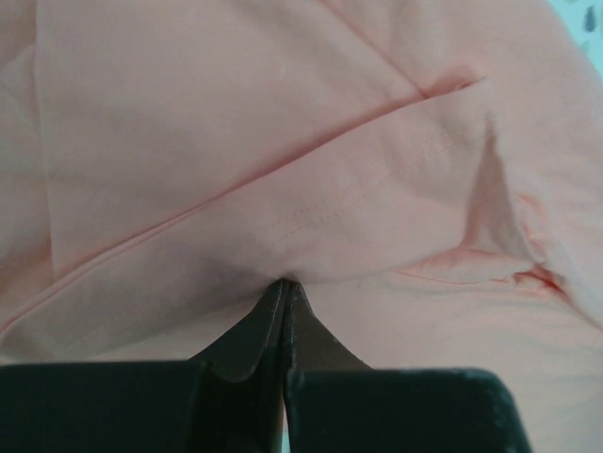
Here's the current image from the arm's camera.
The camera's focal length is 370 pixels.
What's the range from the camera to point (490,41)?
about 130mm
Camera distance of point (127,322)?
about 128mm
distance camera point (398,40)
about 123mm
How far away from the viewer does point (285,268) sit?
about 139mm
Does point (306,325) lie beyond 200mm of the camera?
no
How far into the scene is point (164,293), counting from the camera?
about 128mm
